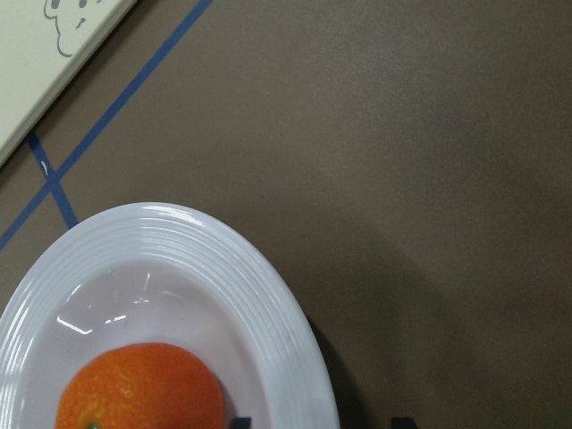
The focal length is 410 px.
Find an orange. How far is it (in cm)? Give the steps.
Pixel: (149, 384)
Edge pixels: (67, 386), (220, 386)
Apparent span = 220 - 67 = 153 px
Actual span ≈ 6.5 cm
Depth = focal length * actual span / apparent span = 410 * 6.5 / 153 = 17.4 cm
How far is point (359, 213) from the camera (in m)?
0.20
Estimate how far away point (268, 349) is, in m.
0.17
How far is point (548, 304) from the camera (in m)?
0.16
